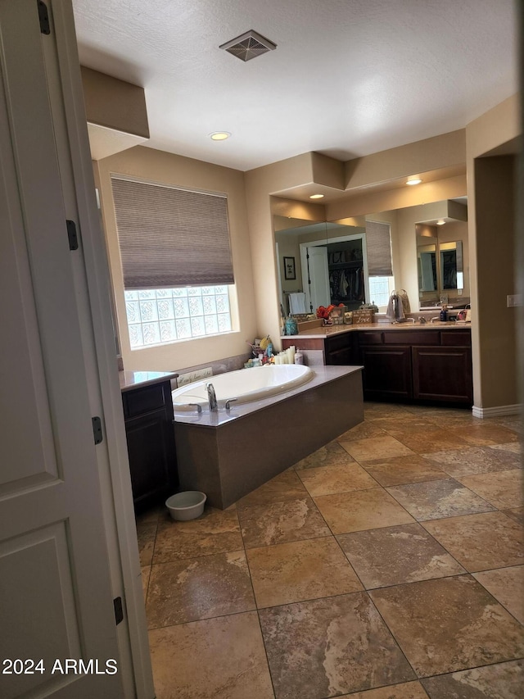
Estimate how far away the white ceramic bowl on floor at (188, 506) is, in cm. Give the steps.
Edges: (165, 504), (205, 504)
Real span: about 24.8 cm
Span in the image = 205 - 165 = 40 px
Focal length: about 460 px
Depth = focal length * real span / span in the image = 460 * 24.8 / 40 = 285.2 cm
